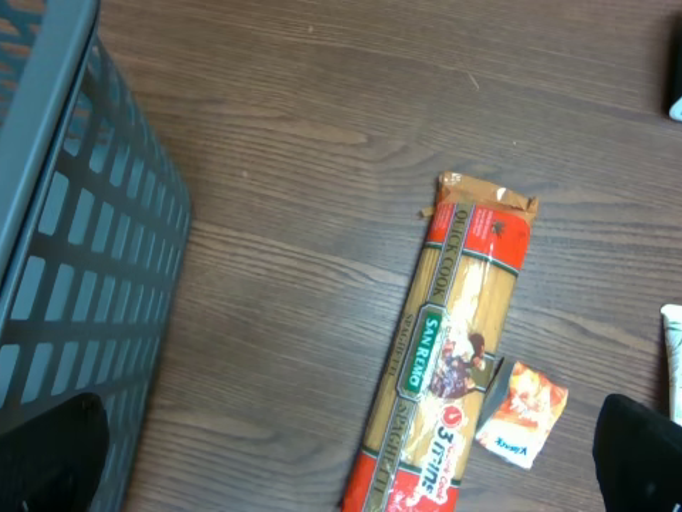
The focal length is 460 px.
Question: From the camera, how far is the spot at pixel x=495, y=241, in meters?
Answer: Maybe 0.387 m.

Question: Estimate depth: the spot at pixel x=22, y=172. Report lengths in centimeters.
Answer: I'd estimate 15.5 cm.

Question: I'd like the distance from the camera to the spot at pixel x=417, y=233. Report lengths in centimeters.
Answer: 42.6 cm from the camera.

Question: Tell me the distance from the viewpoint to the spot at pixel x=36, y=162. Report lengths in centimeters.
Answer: It's 15.7 cm away.

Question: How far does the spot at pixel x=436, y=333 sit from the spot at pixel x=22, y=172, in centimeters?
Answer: 30.3 cm

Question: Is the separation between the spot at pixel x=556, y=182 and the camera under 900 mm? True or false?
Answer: true

